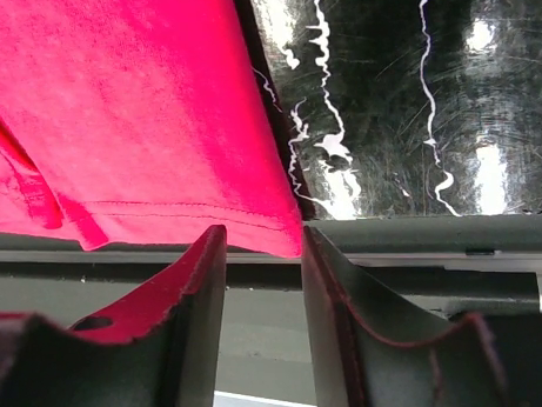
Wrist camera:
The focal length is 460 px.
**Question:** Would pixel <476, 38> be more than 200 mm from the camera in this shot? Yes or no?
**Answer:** no

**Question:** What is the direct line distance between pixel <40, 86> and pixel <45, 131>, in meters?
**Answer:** 0.020 m

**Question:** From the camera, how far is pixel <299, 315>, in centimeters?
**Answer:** 22.2 cm

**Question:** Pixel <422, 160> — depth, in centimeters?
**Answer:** 13.9 cm

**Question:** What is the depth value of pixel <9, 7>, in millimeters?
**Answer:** 137 mm

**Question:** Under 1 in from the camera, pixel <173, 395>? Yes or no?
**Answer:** no

